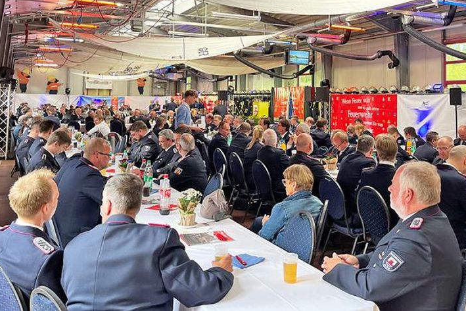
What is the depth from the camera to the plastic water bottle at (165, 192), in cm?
370.1
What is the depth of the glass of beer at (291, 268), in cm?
217.0
